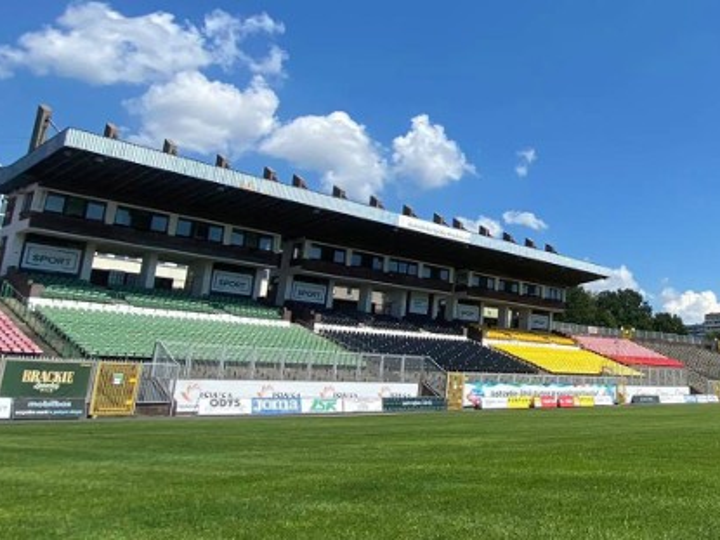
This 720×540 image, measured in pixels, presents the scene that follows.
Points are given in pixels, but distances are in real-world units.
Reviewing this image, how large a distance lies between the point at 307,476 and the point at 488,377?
35303 millimetres

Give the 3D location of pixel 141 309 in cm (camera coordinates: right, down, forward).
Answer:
(-1450, 267, 4586)

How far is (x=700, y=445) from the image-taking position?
14.7 metres

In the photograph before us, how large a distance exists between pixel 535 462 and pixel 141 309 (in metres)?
38.3

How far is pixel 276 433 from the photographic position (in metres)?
21.2

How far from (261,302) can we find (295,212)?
8.50 metres

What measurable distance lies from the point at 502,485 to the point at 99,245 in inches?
1757

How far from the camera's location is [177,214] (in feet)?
167

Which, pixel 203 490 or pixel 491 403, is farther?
pixel 491 403

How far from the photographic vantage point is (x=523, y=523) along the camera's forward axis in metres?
6.76

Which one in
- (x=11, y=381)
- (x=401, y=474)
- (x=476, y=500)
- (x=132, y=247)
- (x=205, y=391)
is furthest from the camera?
(x=132, y=247)

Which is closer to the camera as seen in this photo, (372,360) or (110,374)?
(110,374)

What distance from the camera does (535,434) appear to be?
1947cm

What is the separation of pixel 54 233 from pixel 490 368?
108 ft

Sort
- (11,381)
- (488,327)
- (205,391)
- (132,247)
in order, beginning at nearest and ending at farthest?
1. (11,381)
2. (205,391)
3. (132,247)
4. (488,327)

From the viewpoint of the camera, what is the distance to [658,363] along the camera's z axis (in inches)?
2912

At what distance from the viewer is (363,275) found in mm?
59994

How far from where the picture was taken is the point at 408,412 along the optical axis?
37.6 m

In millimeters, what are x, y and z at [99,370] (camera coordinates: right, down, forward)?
(-10999, 4277, 29332)

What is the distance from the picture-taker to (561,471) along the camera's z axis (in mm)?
10521

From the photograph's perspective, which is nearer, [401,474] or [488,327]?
[401,474]

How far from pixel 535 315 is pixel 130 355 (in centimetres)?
5282

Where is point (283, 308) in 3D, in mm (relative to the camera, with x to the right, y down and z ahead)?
(-6176, 3127, 55436)
